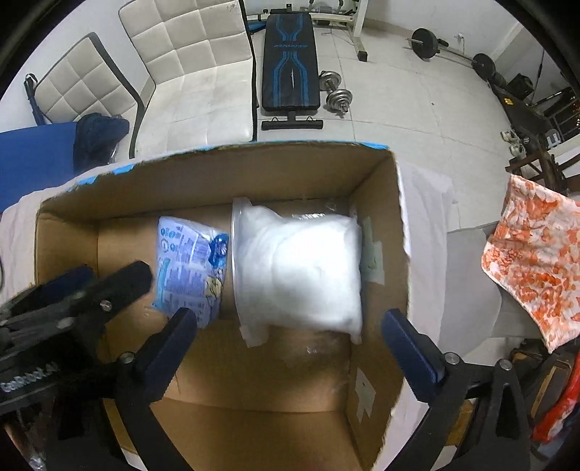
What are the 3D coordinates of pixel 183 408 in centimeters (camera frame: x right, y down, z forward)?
(-12.8, 19.7, 19.5)

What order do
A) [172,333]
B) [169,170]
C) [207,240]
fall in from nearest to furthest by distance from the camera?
[172,333]
[169,170]
[207,240]

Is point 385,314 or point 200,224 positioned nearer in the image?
point 385,314

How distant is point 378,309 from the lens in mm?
145

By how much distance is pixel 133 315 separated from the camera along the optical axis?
0.214 meters

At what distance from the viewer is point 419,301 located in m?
0.214

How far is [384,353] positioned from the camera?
12.9cm

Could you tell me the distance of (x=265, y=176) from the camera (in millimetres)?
153

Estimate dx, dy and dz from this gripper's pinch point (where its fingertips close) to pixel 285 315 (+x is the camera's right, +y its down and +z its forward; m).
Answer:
(-0.003, 0.014, 0.025)

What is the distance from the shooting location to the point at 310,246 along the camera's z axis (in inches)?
6.02

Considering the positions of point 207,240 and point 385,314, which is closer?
point 385,314

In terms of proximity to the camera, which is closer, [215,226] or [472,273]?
[215,226]

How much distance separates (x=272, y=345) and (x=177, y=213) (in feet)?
0.557

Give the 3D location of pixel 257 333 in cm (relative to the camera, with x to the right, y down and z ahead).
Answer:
(-2.5, 7.2, 17.3)

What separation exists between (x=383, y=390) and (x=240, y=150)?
0.588ft

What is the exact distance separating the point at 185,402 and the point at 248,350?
0.404ft

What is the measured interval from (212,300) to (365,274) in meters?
0.136

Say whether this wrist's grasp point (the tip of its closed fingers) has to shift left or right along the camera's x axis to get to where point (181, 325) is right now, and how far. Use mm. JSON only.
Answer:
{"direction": "left", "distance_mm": 51}

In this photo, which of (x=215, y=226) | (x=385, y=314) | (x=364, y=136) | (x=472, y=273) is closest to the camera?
(x=385, y=314)

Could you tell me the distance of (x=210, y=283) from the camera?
193mm

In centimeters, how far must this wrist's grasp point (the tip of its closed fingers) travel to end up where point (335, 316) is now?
4.2

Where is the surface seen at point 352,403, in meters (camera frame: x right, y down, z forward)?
(0.064, 0.160, 0.179)

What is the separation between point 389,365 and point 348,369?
0.094 meters

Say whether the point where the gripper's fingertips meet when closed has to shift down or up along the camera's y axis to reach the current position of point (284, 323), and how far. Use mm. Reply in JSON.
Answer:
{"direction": "down", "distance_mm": 21}

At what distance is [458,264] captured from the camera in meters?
0.494

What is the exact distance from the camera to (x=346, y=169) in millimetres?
141

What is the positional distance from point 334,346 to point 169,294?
165mm
